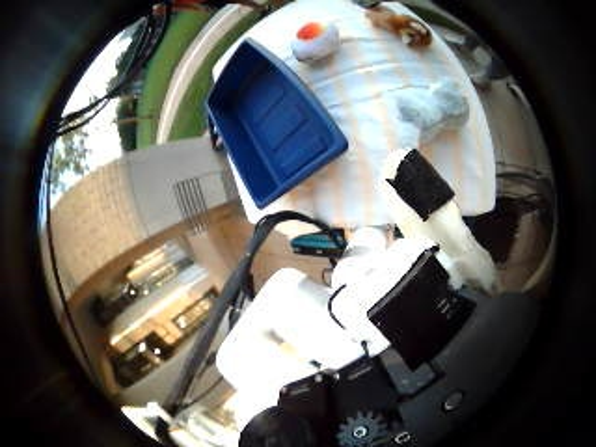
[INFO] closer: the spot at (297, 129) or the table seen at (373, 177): table seen at (373, 177)
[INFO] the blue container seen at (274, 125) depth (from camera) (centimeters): 33.4
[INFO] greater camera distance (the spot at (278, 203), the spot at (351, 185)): spot at (278, 203)
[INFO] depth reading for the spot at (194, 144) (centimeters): 112.0
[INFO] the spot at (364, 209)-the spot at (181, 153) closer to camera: spot at (364, 209)
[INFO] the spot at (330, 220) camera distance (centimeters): 37.4
